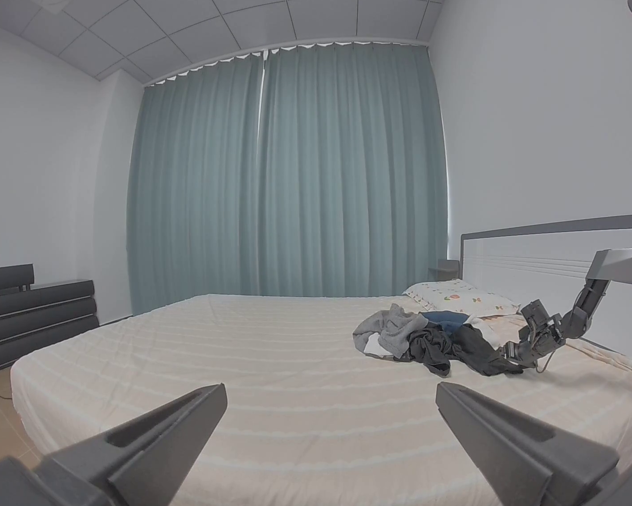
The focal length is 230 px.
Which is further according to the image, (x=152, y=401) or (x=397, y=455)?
(x=152, y=401)

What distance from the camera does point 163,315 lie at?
111.2cm

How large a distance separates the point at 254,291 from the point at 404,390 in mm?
1730

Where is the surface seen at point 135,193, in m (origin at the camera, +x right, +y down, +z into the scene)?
(-2.036, -0.705, 2.212)

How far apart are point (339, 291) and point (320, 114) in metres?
1.60

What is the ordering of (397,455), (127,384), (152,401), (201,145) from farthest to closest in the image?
(201,145) → (127,384) → (152,401) → (397,455)

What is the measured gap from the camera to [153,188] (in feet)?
7.15

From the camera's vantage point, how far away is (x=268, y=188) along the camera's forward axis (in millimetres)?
2019

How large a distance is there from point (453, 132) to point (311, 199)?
133.6 centimetres

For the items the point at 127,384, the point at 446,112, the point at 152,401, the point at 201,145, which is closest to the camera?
the point at 152,401

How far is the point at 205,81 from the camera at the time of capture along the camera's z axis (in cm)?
210.9

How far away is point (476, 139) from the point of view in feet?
4.23

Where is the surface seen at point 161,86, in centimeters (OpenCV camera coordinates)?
(-188.5, -206.3, 219.0)

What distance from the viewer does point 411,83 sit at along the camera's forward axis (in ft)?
6.08

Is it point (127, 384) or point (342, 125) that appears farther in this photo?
point (342, 125)

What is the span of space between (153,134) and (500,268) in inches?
133.26

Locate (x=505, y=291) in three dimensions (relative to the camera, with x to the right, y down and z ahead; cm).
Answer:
(100.5, 18.6, 99.3)

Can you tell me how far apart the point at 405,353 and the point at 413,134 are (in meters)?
1.95

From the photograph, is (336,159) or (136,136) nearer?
(336,159)

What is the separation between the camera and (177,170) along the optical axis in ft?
7.01

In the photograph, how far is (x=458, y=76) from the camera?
1369 mm

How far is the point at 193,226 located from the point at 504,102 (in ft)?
8.45

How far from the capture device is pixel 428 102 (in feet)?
6.00
